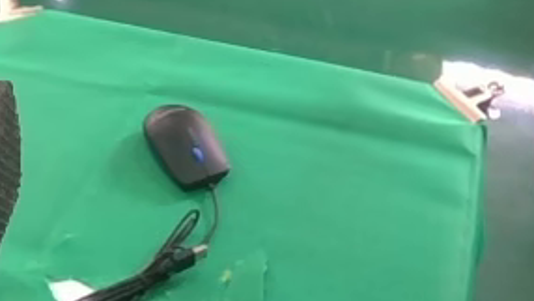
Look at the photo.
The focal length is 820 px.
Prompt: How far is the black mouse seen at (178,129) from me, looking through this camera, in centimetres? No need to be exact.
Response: I'd say 76 cm.

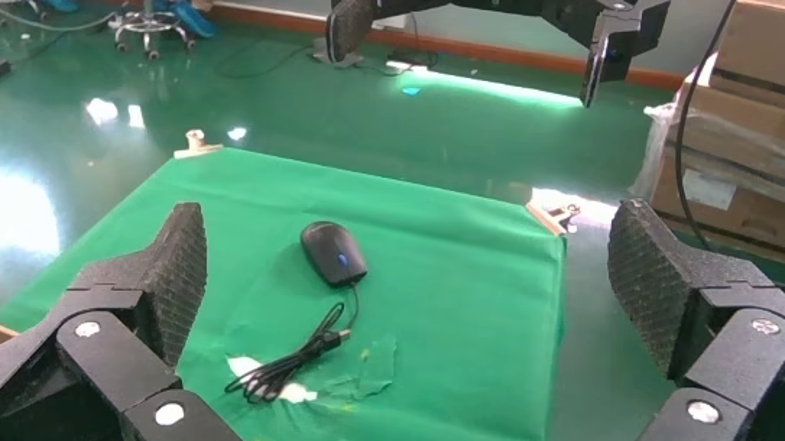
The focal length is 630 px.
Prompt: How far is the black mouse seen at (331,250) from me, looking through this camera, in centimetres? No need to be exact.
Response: I'd say 75 cm.

